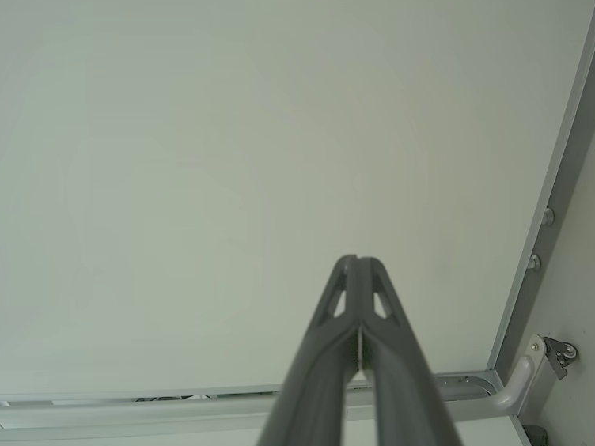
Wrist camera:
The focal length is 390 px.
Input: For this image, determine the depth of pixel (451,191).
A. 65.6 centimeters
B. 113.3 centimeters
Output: A
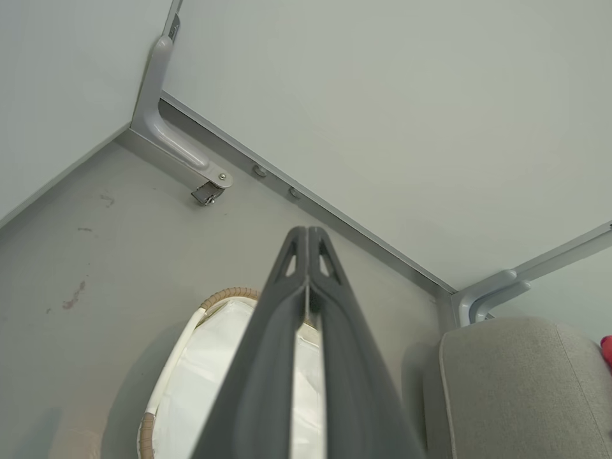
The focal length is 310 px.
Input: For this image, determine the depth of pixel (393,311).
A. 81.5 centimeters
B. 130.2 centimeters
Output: A
